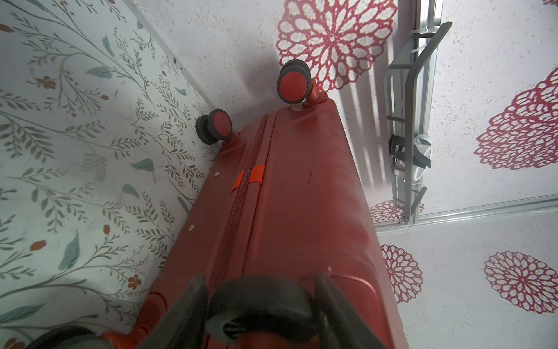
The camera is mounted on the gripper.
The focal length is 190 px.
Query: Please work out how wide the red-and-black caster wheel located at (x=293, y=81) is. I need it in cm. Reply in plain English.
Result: The width across the red-and-black caster wheel located at (x=293, y=81) works out to 5.5 cm.
